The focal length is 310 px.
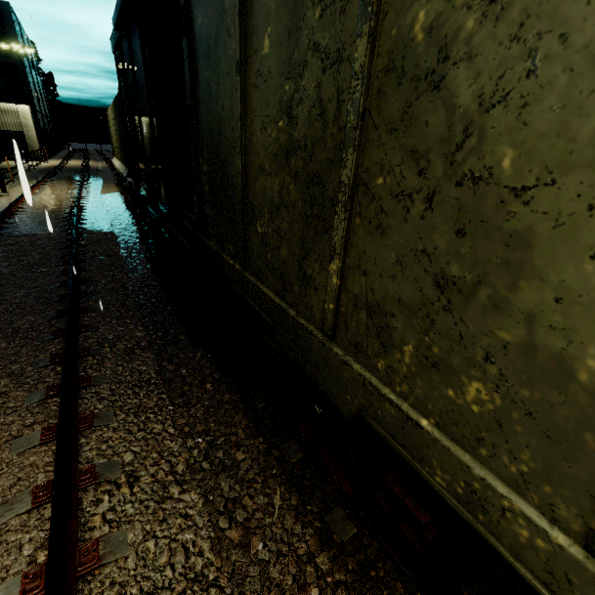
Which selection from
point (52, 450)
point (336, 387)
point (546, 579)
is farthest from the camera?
point (52, 450)

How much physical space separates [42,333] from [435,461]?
5567 millimetres

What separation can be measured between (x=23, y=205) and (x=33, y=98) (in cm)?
3840

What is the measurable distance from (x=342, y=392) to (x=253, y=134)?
6.36 ft

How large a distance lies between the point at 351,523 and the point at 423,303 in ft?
7.11

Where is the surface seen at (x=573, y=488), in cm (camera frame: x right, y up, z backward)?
(85, -59, -96)

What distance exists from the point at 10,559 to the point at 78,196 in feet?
53.3

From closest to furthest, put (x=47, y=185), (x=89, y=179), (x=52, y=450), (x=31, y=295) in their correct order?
(x=52, y=450) < (x=31, y=295) < (x=47, y=185) < (x=89, y=179)

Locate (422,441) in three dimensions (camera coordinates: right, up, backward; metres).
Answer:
(0.56, -0.65, -1.40)

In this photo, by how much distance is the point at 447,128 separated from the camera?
1.11 m

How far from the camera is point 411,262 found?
1.33 meters

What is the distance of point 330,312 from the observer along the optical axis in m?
1.81

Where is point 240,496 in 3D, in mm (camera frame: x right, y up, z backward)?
(-502, -1771, -2736)

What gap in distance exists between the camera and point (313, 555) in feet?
7.64

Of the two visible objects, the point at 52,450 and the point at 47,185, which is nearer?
the point at 52,450

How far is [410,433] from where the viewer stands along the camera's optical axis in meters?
1.46

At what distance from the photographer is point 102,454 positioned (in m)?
2.94

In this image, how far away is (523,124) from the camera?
0.92m

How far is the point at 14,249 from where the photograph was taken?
7978 millimetres

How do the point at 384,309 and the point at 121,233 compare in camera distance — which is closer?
the point at 384,309

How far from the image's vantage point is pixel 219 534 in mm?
2482

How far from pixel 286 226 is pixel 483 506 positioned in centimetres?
180

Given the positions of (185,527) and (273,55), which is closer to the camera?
(273,55)
